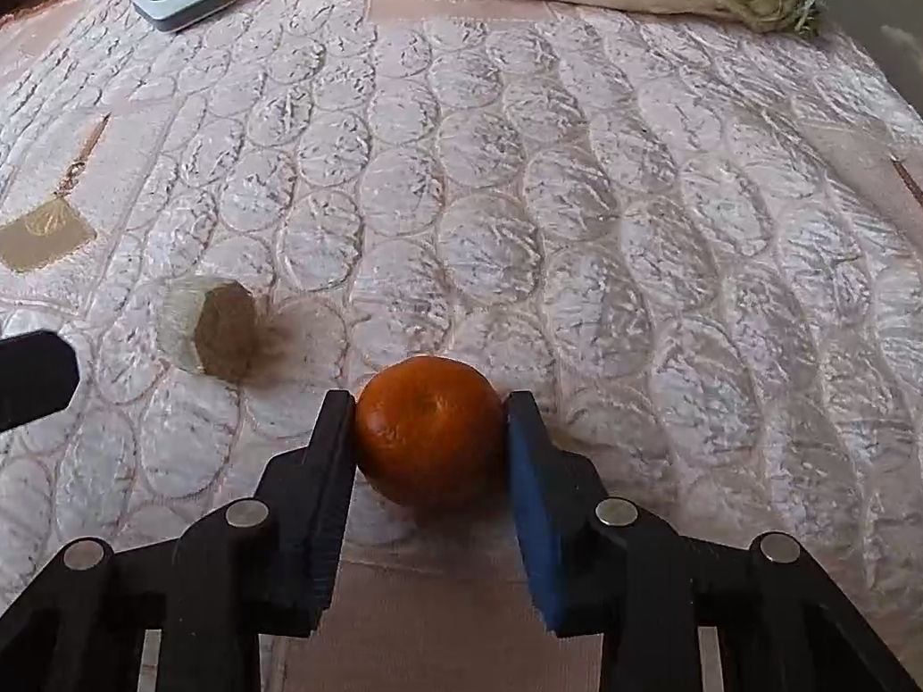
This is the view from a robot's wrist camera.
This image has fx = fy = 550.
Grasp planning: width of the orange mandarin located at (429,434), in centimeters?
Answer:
Approximately 3.0 cm.
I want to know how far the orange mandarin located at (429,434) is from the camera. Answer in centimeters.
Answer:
10.3 cm.
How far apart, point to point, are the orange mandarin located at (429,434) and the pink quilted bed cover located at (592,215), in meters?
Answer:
Best guess: 0.098 m.
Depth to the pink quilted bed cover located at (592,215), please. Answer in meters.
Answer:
It's 0.168 m away.
